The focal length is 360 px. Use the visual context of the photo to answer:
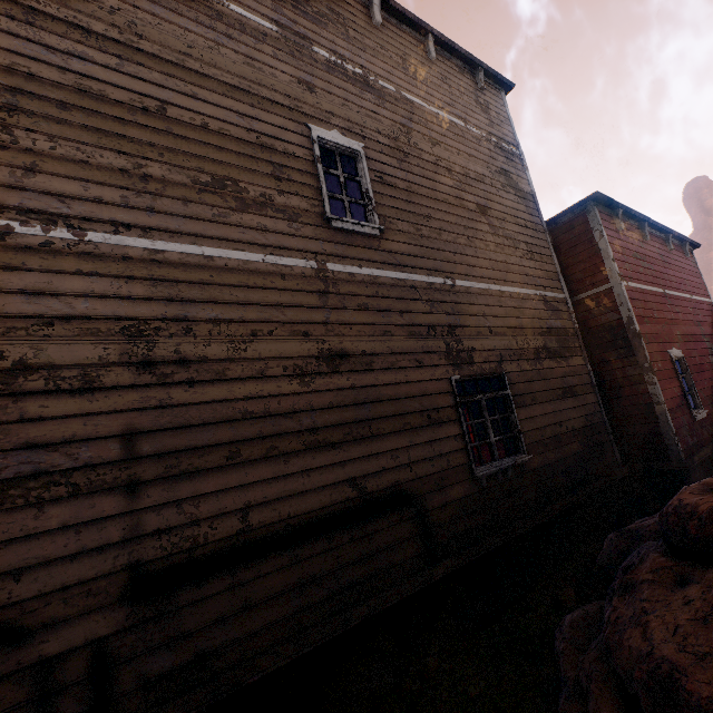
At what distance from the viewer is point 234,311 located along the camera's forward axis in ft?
13.0

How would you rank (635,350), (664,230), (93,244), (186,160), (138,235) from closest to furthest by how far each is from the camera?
(93,244) < (138,235) < (186,160) < (635,350) < (664,230)

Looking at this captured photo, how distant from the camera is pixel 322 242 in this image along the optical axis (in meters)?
4.91

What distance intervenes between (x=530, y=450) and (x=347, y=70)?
7350 millimetres

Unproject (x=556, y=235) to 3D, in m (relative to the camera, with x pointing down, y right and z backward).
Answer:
(-3.12, 5.15, -9.19)

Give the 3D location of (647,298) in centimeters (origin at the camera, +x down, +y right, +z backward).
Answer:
(-146, 728, -891)

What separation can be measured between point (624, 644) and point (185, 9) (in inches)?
326

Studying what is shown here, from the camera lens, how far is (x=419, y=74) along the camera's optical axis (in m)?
7.56

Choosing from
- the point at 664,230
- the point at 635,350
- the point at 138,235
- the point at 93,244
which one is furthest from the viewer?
the point at 664,230

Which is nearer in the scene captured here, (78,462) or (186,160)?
(78,462)

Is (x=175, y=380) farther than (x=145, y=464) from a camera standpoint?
Yes

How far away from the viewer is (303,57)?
5707 millimetres

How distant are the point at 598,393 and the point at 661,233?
23.0 feet

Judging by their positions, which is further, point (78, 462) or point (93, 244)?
point (93, 244)

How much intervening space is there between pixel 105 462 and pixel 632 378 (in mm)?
9657

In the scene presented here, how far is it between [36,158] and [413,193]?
16.8ft

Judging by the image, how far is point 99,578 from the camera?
9.15 ft

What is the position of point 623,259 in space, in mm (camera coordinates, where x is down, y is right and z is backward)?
(-2378, 6508, -8695)

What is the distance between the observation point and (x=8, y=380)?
2803mm

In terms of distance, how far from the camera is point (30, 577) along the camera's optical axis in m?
2.59

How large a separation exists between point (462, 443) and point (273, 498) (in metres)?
2.97

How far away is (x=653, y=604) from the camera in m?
2.89

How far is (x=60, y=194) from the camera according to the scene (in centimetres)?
334
